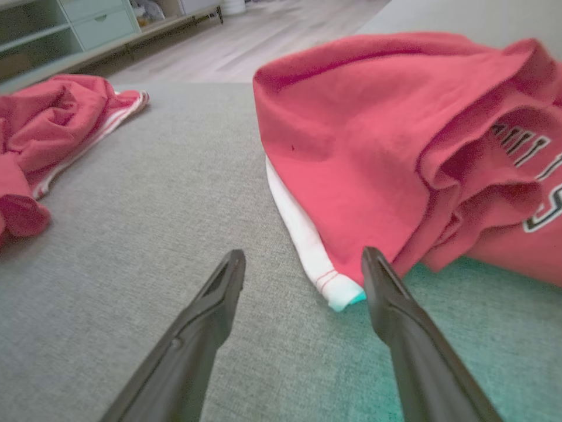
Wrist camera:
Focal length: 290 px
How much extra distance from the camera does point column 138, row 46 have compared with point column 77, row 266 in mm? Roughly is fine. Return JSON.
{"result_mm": 2341}
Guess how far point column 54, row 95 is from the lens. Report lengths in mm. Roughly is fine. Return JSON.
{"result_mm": 277}
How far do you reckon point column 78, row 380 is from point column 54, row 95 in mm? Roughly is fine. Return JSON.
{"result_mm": 263}
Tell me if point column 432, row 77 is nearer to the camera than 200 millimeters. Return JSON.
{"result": true}
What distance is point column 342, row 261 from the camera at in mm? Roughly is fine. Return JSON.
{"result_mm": 128}
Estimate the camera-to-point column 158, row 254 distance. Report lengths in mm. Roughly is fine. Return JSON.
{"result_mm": 166}
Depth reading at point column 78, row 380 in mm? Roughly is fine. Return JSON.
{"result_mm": 126}
